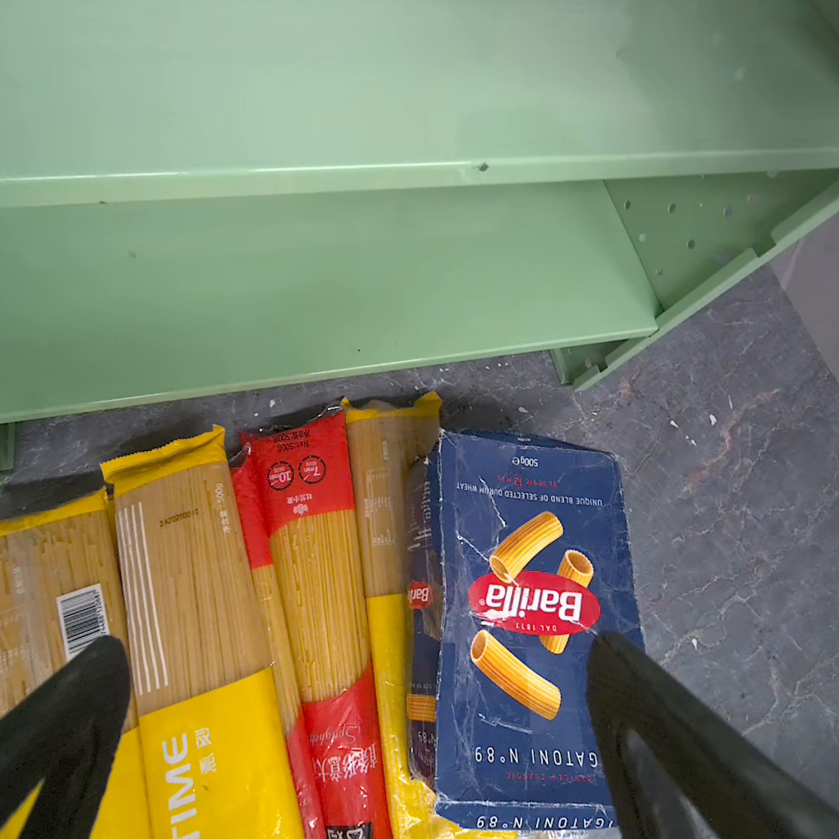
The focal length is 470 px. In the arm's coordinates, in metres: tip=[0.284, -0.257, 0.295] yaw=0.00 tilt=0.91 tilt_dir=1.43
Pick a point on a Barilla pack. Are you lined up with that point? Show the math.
Barilla pack: at (521, 546)
Where the gripper would land if lowered straight down: (297, 643)
Offset right in the picture ≈ 0.140 m
Offset up in the picture ≈ 0.054 m
Picture right, in the arm's axes = (cos(yaw), sin(yaw)) = (cos(0.00), sin(0.00)) = (1.000, 0.000)
Picture up, in the arm's axes = (-sin(yaw), cos(yaw)) = (0.000, 1.000)
Move = offset right × picture right + offset up × picture up = 0.140 × (1.000, 0.000) + 0.054 × (0.000, 1.000) = (0.140, 0.054) m
New position = tip + move = (0.284, -0.257) + (0.140, 0.054) = (0.424, -0.203) m
Length of the move = √(0.140² + 0.054²) = 0.150 m
Lined up (within 0.02 m)? 0.150 ≥ 0.02, so no
